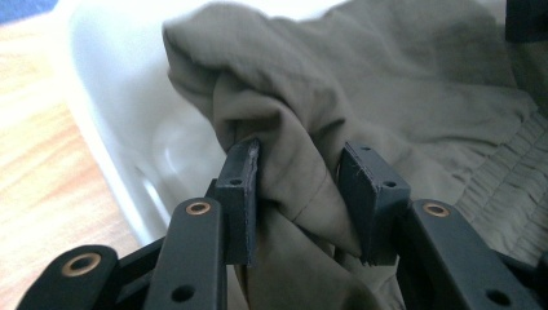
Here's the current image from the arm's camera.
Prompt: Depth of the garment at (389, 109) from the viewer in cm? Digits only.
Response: 18.0

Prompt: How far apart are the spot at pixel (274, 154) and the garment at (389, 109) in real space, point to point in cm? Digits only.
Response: 11.6

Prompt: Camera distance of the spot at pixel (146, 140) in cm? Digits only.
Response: 16.6

